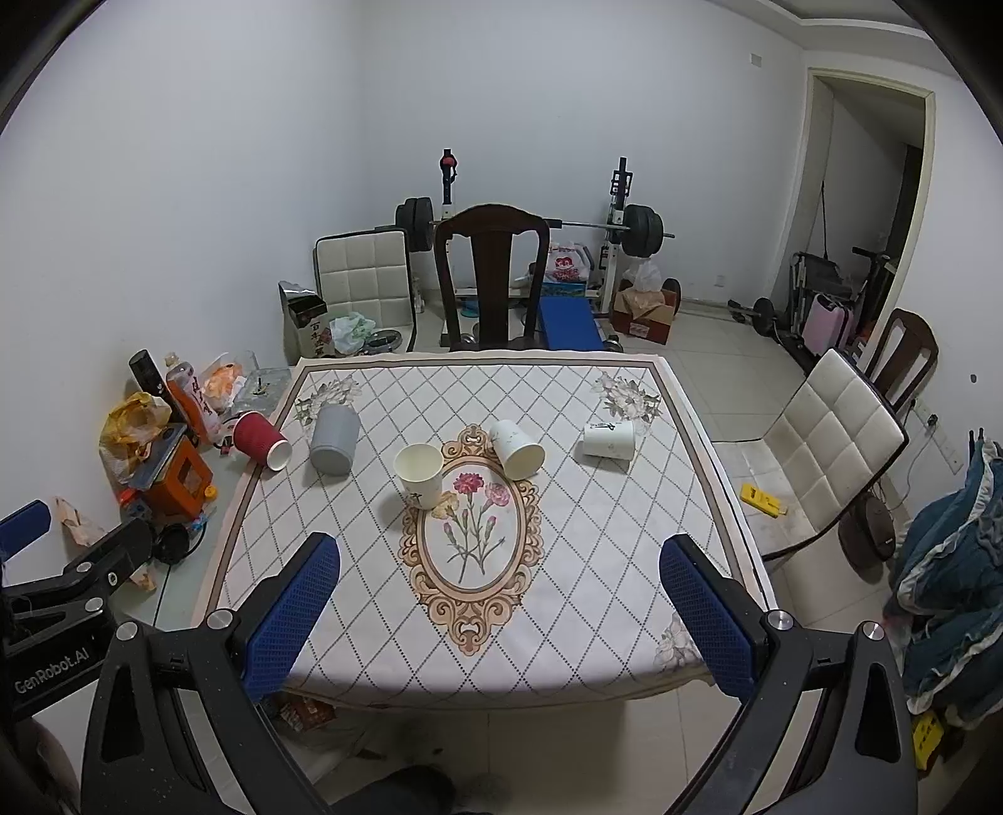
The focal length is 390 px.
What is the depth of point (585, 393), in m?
0.789
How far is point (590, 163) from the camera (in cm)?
193.5
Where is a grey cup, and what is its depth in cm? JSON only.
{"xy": [336, 431], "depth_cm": 61.0}
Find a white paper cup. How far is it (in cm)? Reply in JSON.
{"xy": [611, 439], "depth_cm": 62.6}
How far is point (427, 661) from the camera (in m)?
0.422
